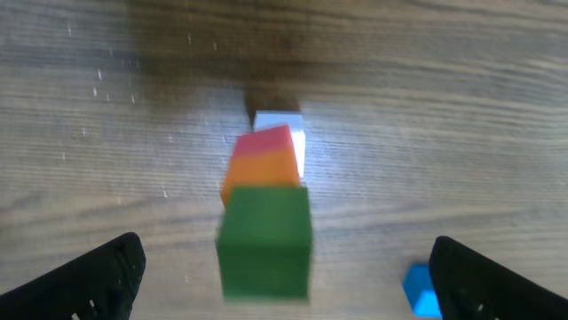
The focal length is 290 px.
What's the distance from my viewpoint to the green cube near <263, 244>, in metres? ~0.076 m.
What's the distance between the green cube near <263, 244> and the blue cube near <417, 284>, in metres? ~0.188 m.
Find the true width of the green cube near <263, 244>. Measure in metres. ~0.025 m.
